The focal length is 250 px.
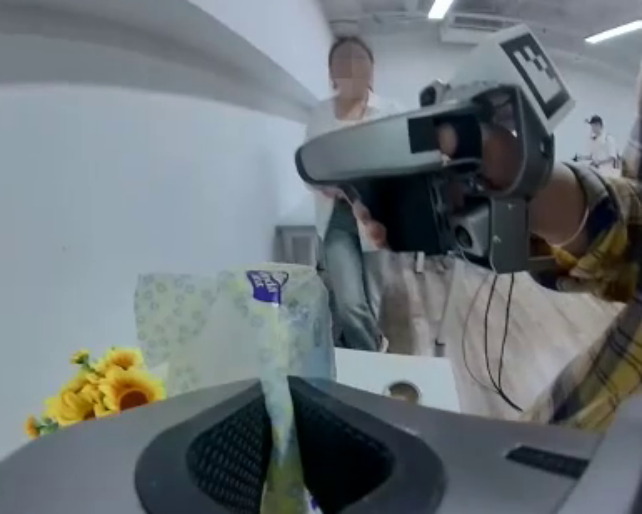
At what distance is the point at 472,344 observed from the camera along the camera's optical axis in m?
1.417

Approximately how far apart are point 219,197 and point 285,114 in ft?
3.162

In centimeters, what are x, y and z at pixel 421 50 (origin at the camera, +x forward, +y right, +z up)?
(320.6, 164.7, 314.8)

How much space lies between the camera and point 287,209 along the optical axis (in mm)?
1484

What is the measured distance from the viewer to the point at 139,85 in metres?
0.402

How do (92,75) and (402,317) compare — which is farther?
(402,317)

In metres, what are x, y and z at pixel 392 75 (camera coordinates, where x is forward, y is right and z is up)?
(3.443, 1.195, 2.801)

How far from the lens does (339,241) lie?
3.544ft

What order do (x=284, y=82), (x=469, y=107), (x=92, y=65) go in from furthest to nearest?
1. (x=284, y=82)
2. (x=92, y=65)
3. (x=469, y=107)

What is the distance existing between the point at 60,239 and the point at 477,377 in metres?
1.700

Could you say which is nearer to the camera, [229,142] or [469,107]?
[469,107]

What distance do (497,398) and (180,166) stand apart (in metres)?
1.649

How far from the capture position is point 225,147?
2.584 feet

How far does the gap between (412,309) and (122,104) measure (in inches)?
76.60

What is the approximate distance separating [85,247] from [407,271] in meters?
2.434

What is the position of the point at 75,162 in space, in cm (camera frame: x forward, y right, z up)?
(29.2, -40.8, 16.5)

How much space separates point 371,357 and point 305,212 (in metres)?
1.218

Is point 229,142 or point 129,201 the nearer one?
point 129,201

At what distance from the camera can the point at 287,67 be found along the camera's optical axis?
904 mm

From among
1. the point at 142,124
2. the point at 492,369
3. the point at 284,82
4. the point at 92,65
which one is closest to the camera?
the point at 92,65

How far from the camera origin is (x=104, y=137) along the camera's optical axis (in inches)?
13.42

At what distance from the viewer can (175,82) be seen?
514 millimetres

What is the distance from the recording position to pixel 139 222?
1.463ft
